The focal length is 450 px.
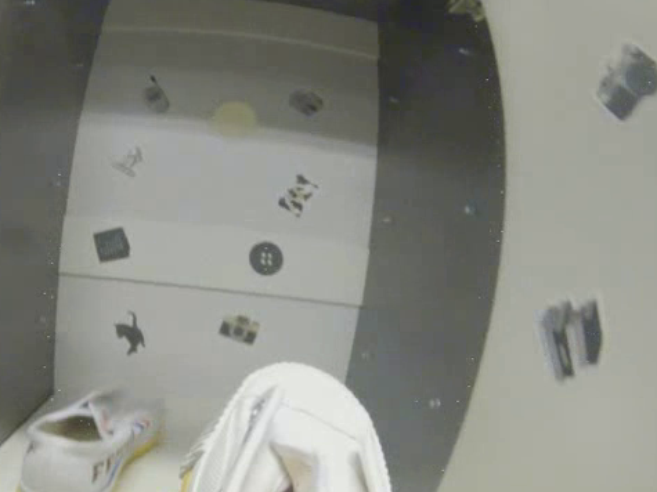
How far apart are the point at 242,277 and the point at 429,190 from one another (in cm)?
23.1

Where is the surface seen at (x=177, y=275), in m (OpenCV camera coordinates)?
(-0.165, 0.035, 0.478)

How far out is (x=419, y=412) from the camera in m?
0.341

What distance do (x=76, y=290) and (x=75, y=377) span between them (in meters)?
0.119

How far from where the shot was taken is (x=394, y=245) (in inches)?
18.47

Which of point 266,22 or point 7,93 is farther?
point 266,22

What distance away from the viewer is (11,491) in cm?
20.4

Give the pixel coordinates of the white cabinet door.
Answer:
[649,376]

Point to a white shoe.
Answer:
(310, 466)

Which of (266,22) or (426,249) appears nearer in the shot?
(426,249)

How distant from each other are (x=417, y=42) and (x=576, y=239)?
1.103 feet

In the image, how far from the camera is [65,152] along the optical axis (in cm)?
42.8

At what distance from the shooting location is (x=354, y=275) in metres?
0.533

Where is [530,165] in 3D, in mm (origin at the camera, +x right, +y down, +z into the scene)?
(135, -66, 274)

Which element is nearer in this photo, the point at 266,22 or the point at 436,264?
the point at 436,264

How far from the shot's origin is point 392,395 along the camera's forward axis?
1.297 feet

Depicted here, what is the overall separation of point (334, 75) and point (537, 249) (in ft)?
1.316

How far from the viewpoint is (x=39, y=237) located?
373 mm

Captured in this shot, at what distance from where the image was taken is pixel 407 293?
0.422 meters
